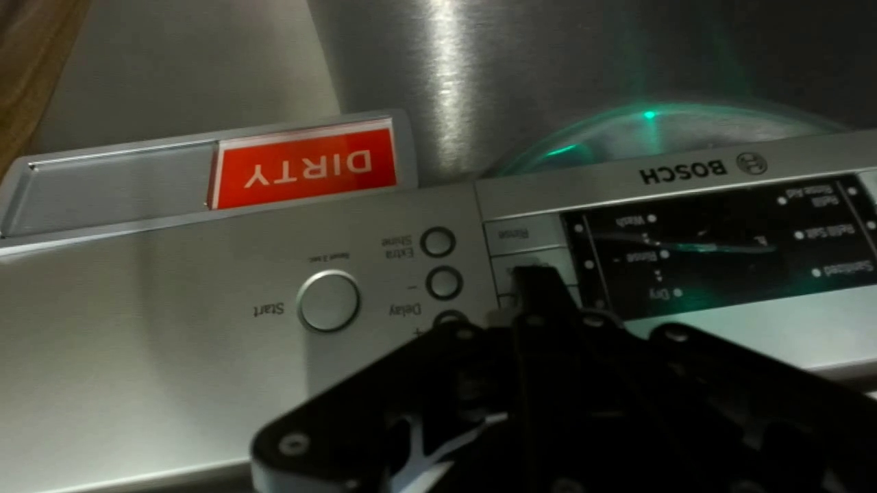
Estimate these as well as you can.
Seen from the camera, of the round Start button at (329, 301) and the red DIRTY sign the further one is the red DIRTY sign.
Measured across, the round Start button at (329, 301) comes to 23 mm.
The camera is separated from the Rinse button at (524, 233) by 187 mm.
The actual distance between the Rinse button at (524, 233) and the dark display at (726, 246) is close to 74 mm.
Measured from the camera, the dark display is 185 mm away.
